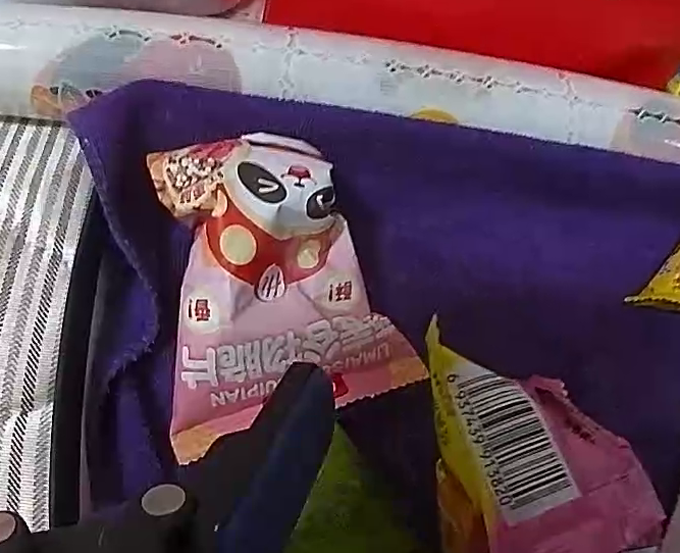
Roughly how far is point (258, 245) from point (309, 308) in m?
0.025

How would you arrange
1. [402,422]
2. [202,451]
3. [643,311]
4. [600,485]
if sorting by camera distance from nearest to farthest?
[600,485] → [202,451] → [402,422] → [643,311]

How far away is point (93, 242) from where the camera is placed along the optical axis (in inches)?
6.98

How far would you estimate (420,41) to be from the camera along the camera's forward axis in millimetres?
279

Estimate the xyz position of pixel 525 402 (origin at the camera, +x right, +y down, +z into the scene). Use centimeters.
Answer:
(4.1, 2.9, 13.5)

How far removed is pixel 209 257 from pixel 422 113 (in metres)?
0.110

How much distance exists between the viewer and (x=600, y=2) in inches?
10.05

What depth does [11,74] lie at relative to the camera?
0.205 m

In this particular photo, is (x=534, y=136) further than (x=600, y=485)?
Yes

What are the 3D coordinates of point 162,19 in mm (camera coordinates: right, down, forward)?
(-72, -92, 217)

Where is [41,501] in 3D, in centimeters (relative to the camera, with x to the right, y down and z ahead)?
(-9.2, 6.6, 16.3)

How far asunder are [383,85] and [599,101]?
0.102 metres

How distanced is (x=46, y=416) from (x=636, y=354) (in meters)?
0.217

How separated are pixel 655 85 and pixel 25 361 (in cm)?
32.4

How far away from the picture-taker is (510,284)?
0.771 ft

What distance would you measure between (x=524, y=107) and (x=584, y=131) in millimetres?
31

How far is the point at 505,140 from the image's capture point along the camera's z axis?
0.238 meters

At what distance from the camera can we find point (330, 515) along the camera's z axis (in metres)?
0.131

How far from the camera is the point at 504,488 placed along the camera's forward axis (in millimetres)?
125

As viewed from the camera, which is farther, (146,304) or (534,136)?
(534,136)

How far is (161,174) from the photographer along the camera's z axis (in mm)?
181

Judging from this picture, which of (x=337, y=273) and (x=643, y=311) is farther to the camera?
(x=643, y=311)

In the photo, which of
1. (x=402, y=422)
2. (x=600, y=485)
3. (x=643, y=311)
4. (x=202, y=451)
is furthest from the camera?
(x=643, y=311)
